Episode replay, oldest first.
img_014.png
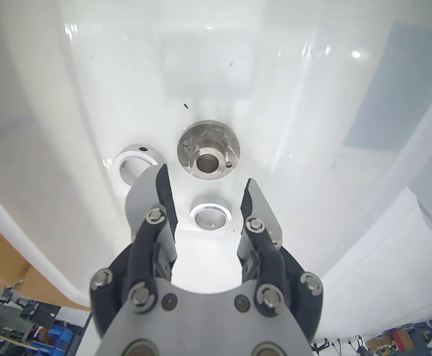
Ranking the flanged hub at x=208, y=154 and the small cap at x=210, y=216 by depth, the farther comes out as the small cap.
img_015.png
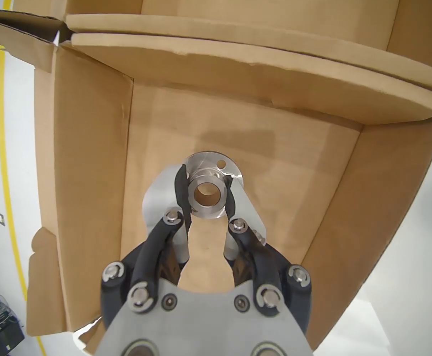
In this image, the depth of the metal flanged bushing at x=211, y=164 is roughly 128 millimeters.
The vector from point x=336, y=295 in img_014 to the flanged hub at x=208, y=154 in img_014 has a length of 2686 millimeters.
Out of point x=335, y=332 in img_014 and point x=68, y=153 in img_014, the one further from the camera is point x=335, y=332 in img_014.
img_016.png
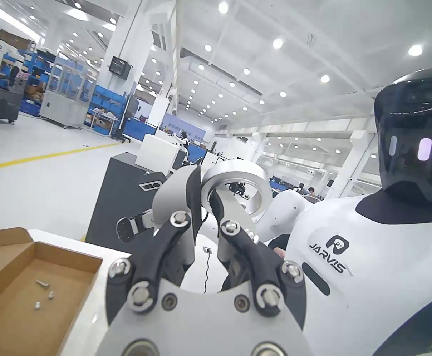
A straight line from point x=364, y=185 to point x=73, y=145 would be 8805 millimeters long.
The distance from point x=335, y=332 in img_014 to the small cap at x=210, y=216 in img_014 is 4475 millimeters.
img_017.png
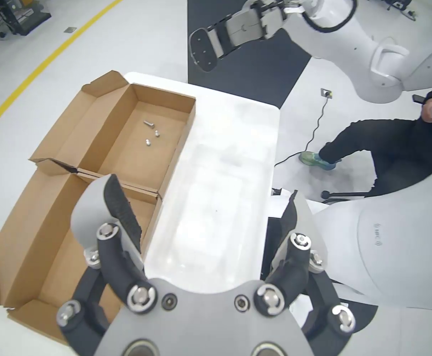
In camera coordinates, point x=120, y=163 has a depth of 479 millimeters.
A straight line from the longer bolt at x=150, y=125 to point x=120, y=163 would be 155 millimeters long.
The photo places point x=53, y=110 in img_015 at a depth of 113 millimeters.
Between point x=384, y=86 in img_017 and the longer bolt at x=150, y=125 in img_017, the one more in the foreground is point x=384, y=86 in img_017.
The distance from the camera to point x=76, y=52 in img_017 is 1639 millimeters.
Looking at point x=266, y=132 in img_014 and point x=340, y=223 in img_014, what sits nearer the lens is point x=266, y=132 in img_014.
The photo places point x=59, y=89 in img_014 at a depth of 129 millimeters.
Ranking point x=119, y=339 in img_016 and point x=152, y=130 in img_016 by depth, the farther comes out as point x=152, y=130 in img_016.
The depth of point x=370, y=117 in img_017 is 1778 millimeters.
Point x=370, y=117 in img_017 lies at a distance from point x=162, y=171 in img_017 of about 2269 millimeters.
